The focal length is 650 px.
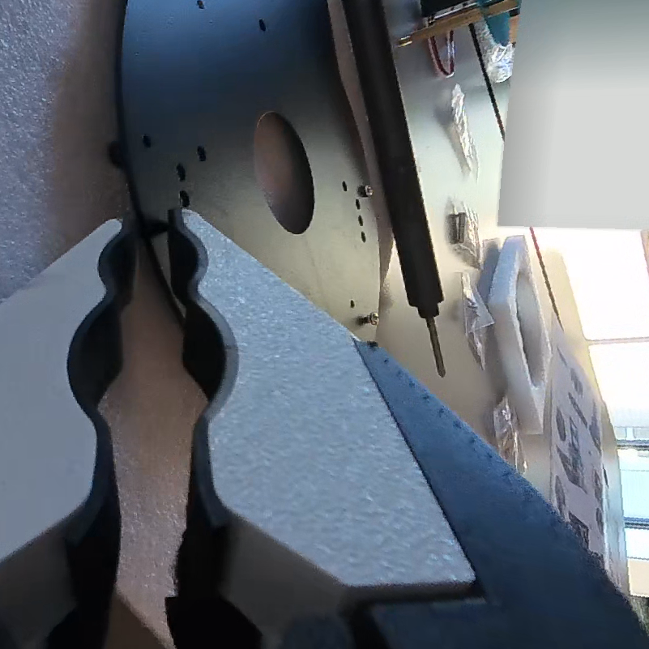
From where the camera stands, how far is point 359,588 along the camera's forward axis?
6.9cm

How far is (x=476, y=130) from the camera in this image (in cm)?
55.1

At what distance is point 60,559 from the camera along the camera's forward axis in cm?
6.6

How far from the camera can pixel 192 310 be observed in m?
0.10

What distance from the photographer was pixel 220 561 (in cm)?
7.4

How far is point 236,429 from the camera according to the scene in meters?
0.08

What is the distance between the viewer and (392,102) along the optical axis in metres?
0.30

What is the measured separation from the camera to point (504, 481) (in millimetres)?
84

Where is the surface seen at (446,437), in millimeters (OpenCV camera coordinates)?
(13, 13, 88)

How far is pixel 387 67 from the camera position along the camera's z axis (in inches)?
11.79
